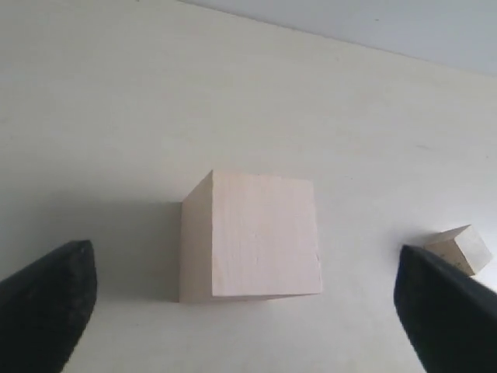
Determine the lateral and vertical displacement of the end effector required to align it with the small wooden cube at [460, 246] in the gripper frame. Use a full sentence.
The sideways and vertical offset from the gripper's axis to the small wooden cube at [460, 246] is 0.211 m right and 0.135 m down.
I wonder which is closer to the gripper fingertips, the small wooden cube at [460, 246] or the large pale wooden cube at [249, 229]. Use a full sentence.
When the small wooden cube at [460, 246] and the large pale wooden cube at [249, 229] are compared by distance to the fingertips, the closer is the large pale wooden cube.
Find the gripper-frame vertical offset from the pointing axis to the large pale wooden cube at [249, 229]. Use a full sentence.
For the arm to point straight at the large pale wooden cube at [249, 229], its up/down shift in the gripper's own frame is 0.052 m down.
